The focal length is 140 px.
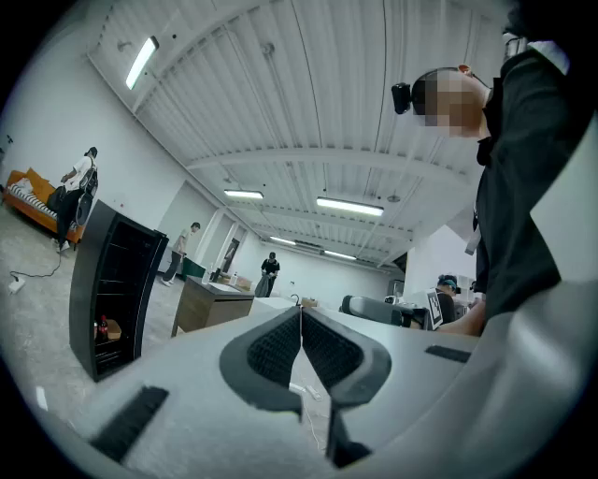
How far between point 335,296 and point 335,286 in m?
0.317

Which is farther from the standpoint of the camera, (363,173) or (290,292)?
(290,292)

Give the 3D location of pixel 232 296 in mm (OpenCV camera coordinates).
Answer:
(-722, 621, 1391)

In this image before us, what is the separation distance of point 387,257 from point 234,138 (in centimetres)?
507.0

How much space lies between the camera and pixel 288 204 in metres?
3.637

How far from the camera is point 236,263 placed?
515.8 cm

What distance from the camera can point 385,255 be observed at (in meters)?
4.301

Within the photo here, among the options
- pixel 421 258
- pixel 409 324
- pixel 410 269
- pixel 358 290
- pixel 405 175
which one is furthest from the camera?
pixel 358 290

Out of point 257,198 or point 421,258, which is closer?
point 421,258

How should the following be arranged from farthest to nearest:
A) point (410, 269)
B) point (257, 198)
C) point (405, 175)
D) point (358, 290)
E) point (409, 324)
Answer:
point (358, 290)
point (257, 198)
point (410, 269)
point (405, 175)
point (409, 324)

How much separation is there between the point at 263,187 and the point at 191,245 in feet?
9.515

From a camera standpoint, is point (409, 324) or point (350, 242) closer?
point (409, 324)

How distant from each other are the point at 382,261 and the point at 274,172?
434.9 centimetres

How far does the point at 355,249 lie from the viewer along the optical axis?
4.705 m

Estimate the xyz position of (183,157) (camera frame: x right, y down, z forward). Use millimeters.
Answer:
(-2845, -2011, 2632)

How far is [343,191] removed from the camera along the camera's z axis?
8.275ft

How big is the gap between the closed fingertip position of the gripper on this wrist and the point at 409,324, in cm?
18.3

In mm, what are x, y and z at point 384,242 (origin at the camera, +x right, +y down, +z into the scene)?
(2529, 115, 3802)

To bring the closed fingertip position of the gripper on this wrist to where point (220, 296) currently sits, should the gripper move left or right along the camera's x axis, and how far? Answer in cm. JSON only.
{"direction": "left", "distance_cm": 76.7}

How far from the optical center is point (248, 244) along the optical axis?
530.5 cm

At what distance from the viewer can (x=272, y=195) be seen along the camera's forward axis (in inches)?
135.21

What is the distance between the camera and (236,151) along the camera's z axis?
227.5 cm

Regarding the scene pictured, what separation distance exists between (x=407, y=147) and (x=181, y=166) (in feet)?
15.396

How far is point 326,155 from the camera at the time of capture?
5.697ft

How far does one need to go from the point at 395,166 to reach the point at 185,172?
458.7 cm

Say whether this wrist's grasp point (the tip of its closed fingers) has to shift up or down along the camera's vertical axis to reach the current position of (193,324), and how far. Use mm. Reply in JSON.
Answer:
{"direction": "down", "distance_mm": 803}

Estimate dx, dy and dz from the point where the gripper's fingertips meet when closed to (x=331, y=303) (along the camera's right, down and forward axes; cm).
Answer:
(108.1, 212.1, 433.2)
